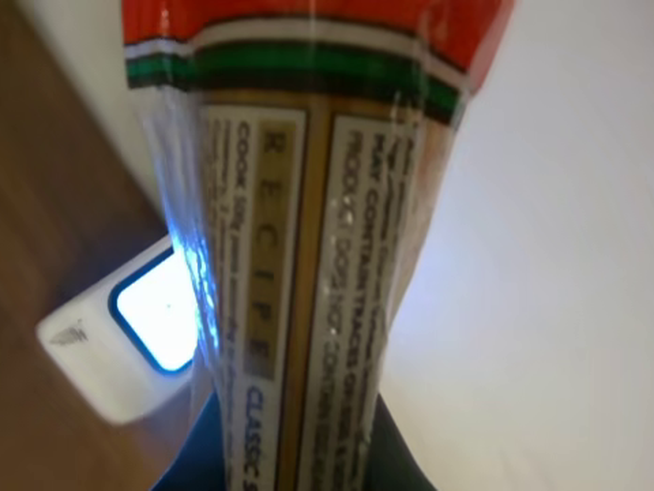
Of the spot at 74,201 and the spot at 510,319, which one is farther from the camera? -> spot at 74,201
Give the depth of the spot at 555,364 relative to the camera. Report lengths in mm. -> 293
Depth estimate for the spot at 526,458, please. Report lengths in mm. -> 335
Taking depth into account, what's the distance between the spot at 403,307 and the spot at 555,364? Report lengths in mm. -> 101
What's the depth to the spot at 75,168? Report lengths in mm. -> 371
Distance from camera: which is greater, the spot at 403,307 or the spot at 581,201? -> spot at 403,307
